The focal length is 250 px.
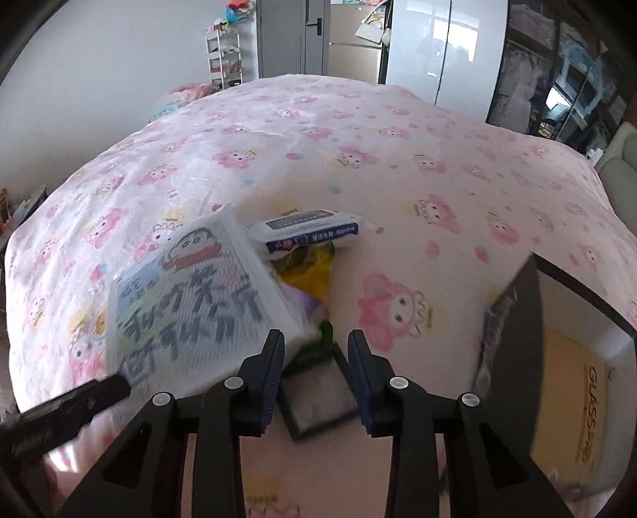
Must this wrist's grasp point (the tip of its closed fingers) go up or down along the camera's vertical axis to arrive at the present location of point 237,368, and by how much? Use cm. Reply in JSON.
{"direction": "down", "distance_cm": 2.2}

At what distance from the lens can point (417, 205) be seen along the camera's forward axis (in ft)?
1.158

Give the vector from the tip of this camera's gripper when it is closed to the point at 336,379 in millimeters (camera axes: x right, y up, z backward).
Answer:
(18, -58, -75)

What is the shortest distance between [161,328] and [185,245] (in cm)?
8.8

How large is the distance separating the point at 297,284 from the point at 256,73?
2.984 m

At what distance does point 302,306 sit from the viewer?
0.188m

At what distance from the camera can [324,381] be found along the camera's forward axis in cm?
20.3

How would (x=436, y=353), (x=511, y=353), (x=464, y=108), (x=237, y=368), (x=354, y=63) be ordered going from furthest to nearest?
(x=354, y=63), (x=464, y=108), (x=436, y=353), (x=511, y=353), (x=237, y=368)

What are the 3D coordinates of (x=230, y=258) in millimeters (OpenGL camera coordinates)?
(-70, 12, -194)

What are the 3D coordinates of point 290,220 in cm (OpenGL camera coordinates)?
(-2.9, 6.0, -27.9)

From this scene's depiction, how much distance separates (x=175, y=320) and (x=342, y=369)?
14.5 cm

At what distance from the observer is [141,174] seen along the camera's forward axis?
0.399 meters

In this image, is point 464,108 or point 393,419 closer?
point 393,419

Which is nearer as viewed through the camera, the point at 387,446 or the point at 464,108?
the point at 387,446

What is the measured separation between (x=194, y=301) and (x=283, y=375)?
9.8cm

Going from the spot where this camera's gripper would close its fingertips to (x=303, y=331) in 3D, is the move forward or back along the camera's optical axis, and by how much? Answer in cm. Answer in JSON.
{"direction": "forward", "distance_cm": 2.4}

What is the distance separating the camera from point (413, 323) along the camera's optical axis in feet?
0.774

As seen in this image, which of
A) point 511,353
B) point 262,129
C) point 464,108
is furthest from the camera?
point 464,108

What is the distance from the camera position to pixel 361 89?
2.494 feet

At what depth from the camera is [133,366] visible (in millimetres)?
143

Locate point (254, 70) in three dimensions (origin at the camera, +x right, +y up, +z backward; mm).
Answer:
(-676, 2274, -2004)

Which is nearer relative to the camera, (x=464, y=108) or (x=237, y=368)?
(x=237, y=368)

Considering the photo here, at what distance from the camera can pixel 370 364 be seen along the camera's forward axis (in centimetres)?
8.5

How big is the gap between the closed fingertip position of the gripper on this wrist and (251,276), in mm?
78

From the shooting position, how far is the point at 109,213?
12.29 inches

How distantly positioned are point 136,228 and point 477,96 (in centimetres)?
194.3

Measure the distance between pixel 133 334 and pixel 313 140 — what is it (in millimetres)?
492
